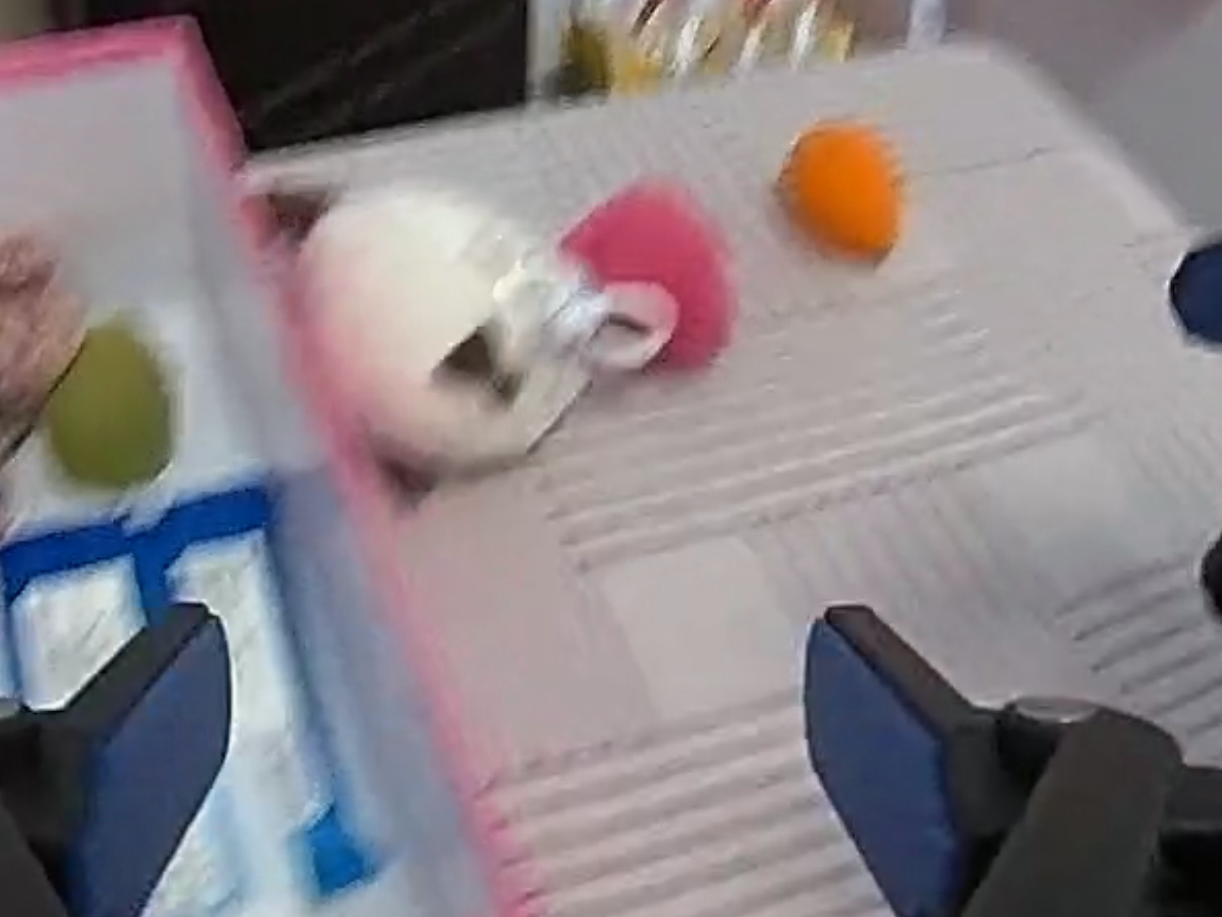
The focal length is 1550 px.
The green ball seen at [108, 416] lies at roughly 406 millimetres from the camera.
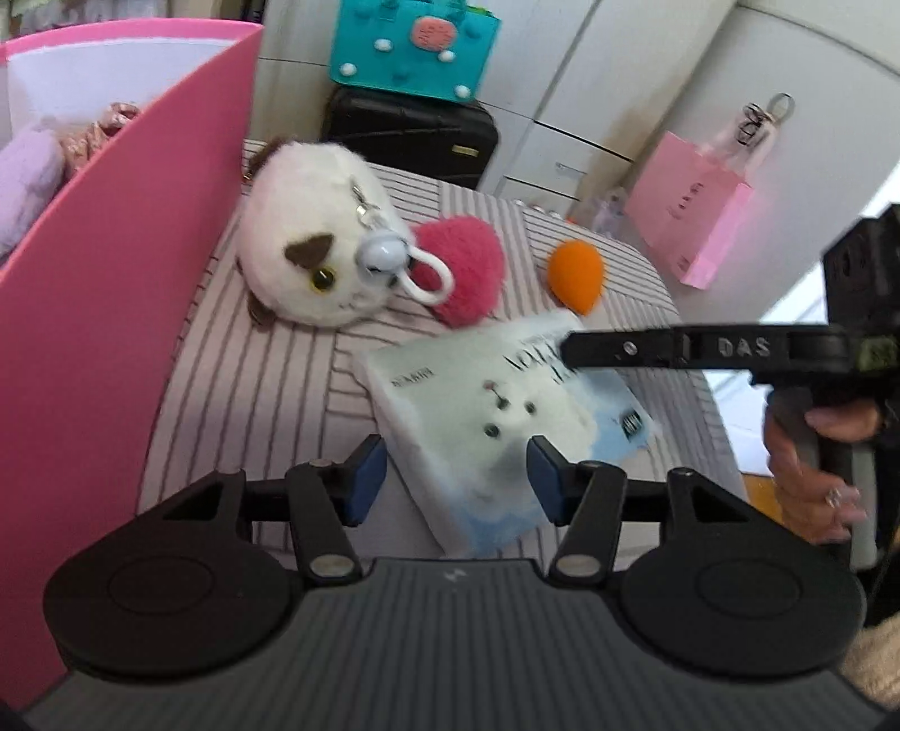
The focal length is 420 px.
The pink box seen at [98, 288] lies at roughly 74 millimetres from the camera.
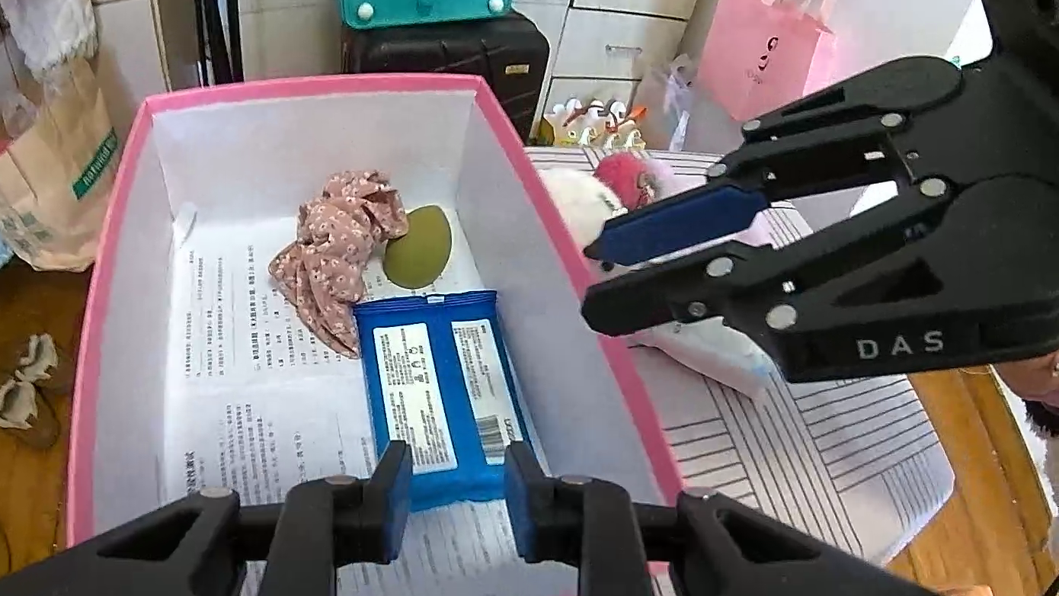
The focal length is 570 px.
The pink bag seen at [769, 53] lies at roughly 847 millimetres from the camera.
